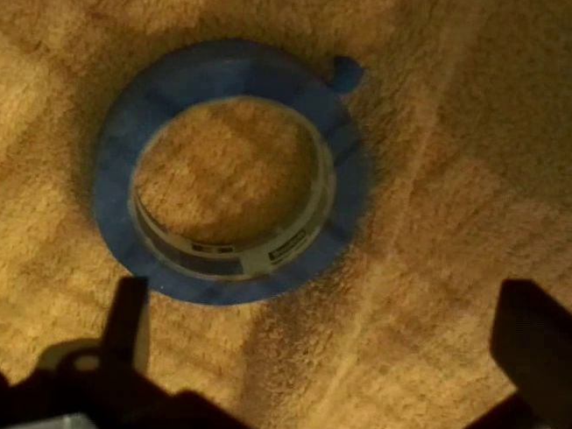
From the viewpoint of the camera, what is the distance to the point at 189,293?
0.276m

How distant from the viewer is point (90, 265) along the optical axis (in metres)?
0.279

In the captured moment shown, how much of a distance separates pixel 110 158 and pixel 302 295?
0.395ft

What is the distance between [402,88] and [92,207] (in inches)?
5.36

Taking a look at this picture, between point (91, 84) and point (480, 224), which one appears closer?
point (91, 84)

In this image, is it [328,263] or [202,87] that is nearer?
[202,87]

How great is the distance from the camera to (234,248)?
28.8 centimetres

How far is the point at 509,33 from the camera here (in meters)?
0.266

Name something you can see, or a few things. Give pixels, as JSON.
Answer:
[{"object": "whole tape ring", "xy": [229, 70]}]

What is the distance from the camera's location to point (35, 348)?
295 millimetres

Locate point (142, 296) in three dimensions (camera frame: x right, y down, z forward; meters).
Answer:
(-0.032, 0.018, 0.141)

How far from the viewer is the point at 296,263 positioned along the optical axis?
0.281m

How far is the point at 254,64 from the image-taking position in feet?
0.759

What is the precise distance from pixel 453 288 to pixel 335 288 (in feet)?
0.202

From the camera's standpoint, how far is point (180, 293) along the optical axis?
0.901 feet

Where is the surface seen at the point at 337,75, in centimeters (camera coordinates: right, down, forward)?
(1.9, -5.4, 25.7)

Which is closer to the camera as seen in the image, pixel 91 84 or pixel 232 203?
pixel 91 84

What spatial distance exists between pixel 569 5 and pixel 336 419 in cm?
23.4
